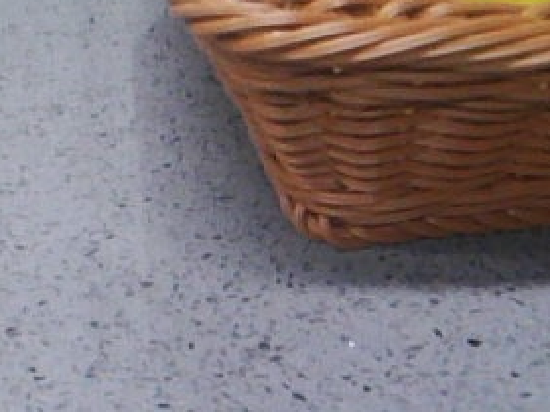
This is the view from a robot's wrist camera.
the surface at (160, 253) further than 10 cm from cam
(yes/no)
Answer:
Yes.
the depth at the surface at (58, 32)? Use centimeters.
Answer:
Approximately 35.2 cm.
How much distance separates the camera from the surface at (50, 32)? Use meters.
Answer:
Approximately 0.352 m.
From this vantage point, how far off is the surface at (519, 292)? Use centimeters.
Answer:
Approximately 23.0 cm.
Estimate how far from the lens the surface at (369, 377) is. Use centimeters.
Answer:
Approximately 20.2 cm.
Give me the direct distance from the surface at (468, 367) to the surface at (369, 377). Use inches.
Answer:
Approximately 0.8 in.
